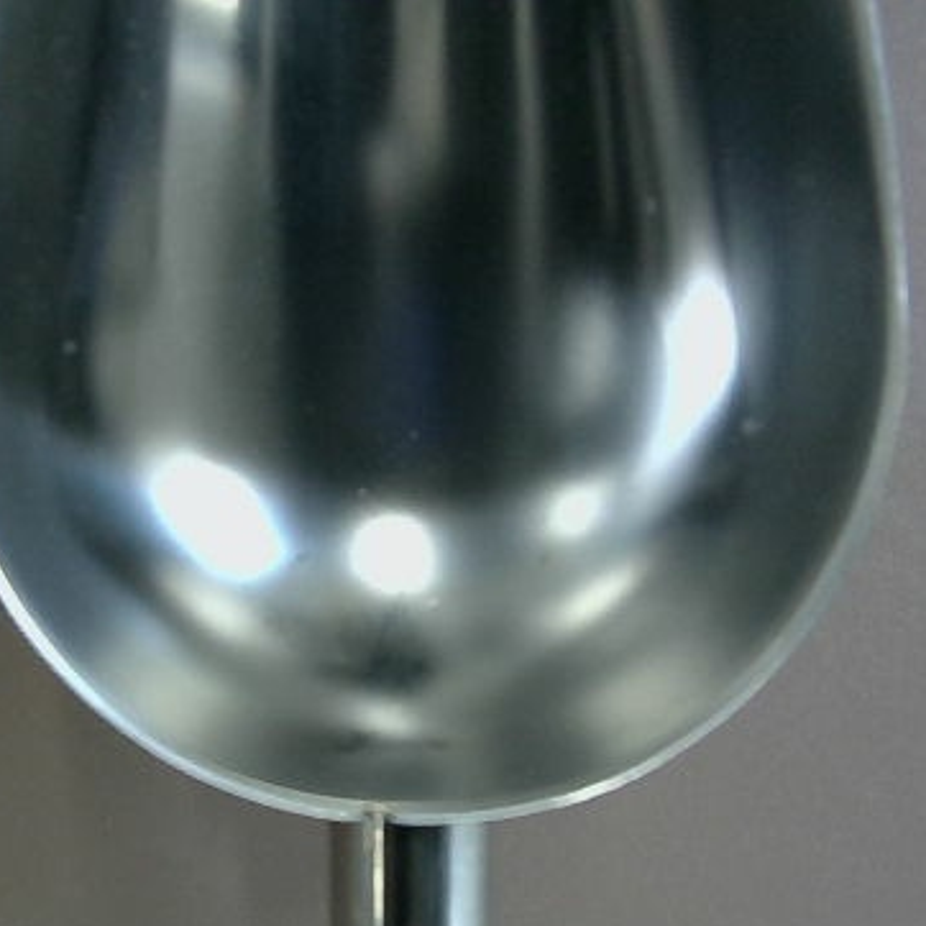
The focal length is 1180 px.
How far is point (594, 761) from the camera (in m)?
0.128
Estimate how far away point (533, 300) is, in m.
0.136
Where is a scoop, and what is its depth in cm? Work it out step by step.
Position in the image: (415, 361)
Endpoints: (8, 608), (819, 608)
Size in pixels = 819 - 8 = 811 px
Real size ≈ 9.3 cm
Depth = focal length × real size / size in pixels = 1180 × 9.3 / 811 = 13.5 cm
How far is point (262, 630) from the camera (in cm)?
13.4
